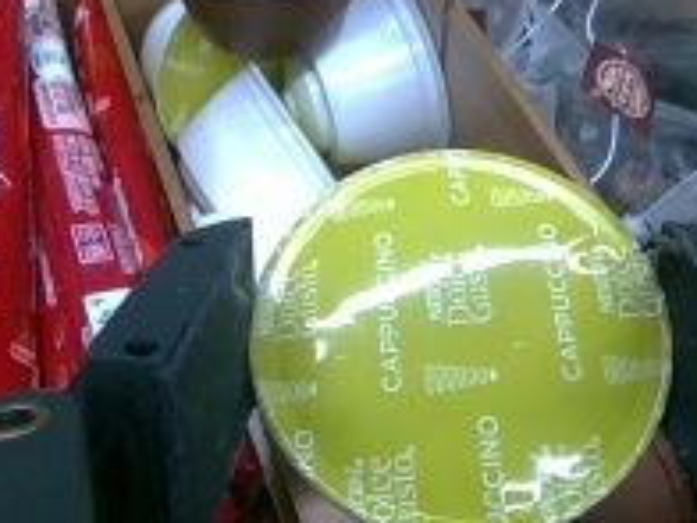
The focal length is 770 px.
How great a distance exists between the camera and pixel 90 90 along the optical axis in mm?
177

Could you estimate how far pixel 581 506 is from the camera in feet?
0.246

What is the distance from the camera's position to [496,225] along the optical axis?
0.088 metres

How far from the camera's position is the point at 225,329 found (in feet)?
0.282

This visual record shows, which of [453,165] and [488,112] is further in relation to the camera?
[488,112]

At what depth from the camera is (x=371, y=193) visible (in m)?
0.091

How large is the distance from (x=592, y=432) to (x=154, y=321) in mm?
45

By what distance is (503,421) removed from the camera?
0.078m

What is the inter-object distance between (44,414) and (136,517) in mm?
14

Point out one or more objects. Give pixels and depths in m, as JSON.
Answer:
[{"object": "green-lidded cappuccino capsule", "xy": [456, 346], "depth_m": 0.082}]

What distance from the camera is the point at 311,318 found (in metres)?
0.085

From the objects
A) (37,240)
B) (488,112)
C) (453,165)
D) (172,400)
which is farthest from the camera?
(488,112)

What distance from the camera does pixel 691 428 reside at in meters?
0.087

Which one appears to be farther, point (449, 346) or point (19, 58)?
point (19, 58)

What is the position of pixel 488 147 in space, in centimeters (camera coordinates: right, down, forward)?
(3.2, -2.6, 17.5)

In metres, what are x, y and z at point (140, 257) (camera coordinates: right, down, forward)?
(-0.038, -0.001, 0.146)

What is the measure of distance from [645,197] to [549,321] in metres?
0.090
